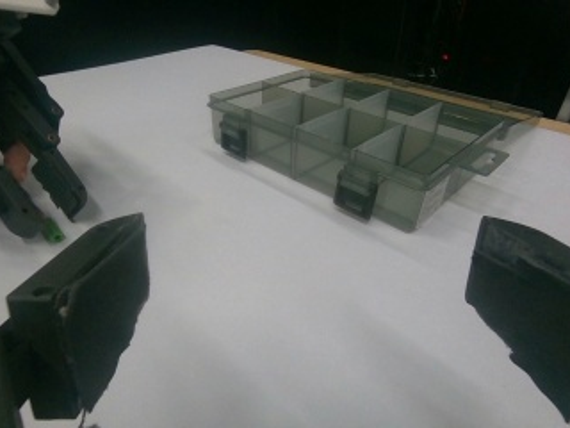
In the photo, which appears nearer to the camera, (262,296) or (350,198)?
(262,296)

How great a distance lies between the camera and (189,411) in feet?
0.476

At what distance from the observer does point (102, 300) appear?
0.229ft

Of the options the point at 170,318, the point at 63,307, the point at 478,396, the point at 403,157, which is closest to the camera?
the point at 63,307

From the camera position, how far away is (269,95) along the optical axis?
1.168 ft

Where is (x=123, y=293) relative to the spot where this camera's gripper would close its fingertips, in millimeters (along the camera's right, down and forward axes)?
(-37, 10, -36)

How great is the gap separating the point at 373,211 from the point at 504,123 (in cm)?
13.9

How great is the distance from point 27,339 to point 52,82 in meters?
0.537

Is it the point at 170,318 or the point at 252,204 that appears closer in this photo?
the point at 170,318

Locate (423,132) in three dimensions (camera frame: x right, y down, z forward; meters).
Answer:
(0.101, -0.060, 0.288)

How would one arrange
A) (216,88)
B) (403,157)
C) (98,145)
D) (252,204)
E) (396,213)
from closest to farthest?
(396,213) < (252,204) < (403,157) < (98,145) < (216,88)

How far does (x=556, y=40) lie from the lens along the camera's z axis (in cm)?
140.2

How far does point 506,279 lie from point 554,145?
0.351 m

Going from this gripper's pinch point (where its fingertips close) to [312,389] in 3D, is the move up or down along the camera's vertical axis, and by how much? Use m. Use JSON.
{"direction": "down", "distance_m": 0.064}

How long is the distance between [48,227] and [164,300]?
0.097 metres

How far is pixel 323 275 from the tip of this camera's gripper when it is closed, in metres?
0.102

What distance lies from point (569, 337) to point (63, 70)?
667mm

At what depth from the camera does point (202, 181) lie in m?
0.288

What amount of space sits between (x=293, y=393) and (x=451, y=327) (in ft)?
0.269

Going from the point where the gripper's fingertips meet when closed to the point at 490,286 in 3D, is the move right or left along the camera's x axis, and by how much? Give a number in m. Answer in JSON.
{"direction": "right", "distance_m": 0.038}

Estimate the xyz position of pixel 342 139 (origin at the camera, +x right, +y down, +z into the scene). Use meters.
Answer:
(0.047, -0.061, 0.320)

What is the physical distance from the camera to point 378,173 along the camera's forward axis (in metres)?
0.232

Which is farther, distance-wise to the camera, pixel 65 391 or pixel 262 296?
pixel 262 296

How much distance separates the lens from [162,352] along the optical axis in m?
0.166

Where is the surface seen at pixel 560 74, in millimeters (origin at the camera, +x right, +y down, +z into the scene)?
(989, -504, 1428)

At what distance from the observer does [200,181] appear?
288mm

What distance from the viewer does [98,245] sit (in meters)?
0.074
